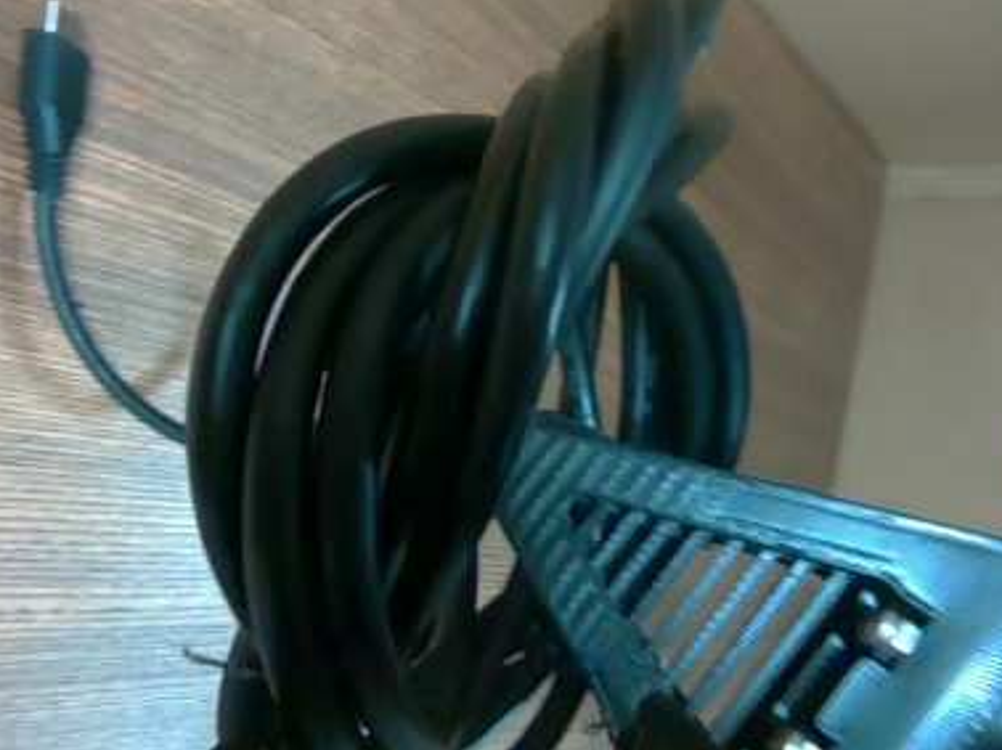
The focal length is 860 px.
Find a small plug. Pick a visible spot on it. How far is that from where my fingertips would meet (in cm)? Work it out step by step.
Where the fingertips would meet: pixel (475, 730), depth: about 9.5 cm
Small plug: pixel (54, 62), depth: about 24.4 cm
Forward = object depth - fingertip depth = 24.4 - 9.5 = 14.9 cm
Right of the fingertips: about -12.2 cm
Down from the fingertips: about -13.8 cm
Total distance = sqrt(forward^2 + right^2 + down^2) = sqrt(14.9^2 + (-12.2)^2 + (-13.8)^2) = 23.7 cm
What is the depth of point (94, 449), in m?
0.273
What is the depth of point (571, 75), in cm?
10.9
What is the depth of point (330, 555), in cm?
10.1
